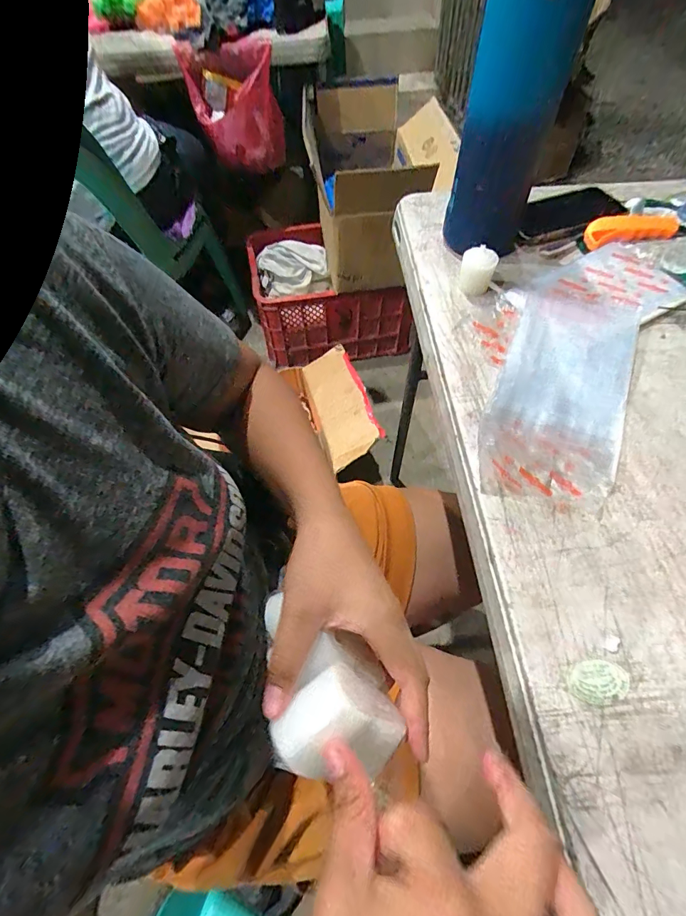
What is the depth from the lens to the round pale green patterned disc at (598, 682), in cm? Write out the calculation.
Edge pixels: (566, 682), (630, 682)
Actual span parallel to the image plane ~ 4.3 cm
Apparent span = 630 - 566 = 64 px
Focal length ~ 400 px
Depth = focal length * actual span / apparent span = 400 * 4.3 / 64 = 26.9 cm
